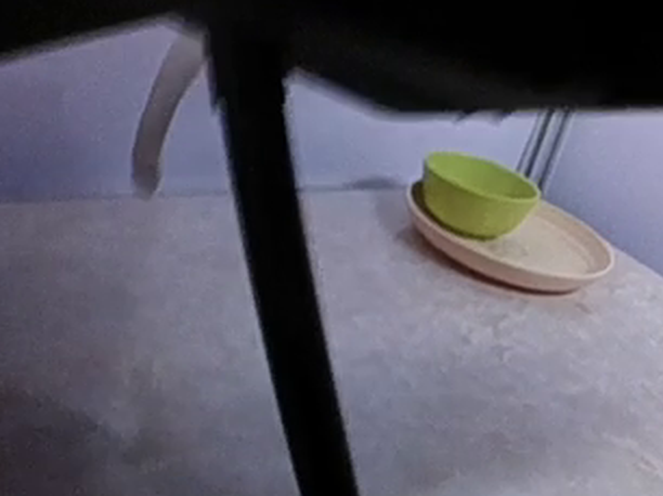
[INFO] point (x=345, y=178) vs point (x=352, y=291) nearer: point (x=352, y=291)
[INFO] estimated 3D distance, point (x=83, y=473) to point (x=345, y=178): 49.0 centimetres
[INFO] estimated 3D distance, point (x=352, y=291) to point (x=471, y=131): 38.0 centimetres
